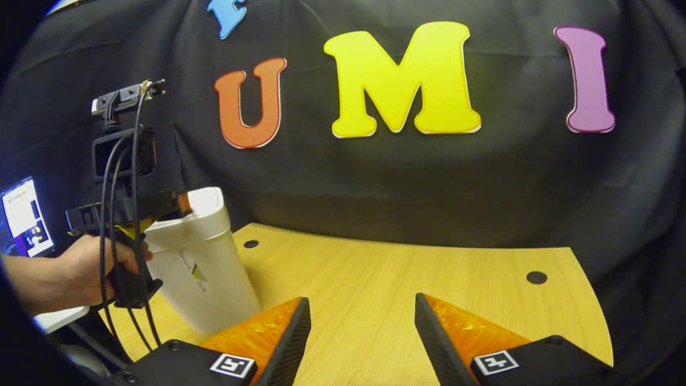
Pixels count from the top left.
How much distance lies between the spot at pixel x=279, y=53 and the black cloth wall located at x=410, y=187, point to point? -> 56.8 cm
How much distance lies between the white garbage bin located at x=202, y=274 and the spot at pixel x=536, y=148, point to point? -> 73.5 cm
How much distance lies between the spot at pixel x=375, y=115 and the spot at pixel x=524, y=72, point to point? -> 38.1 cm
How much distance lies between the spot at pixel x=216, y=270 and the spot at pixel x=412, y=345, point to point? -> 37.0 cm
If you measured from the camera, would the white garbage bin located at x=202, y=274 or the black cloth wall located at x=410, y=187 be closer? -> the white garbage bin
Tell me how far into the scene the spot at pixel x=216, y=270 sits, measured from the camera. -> 37.6 cm
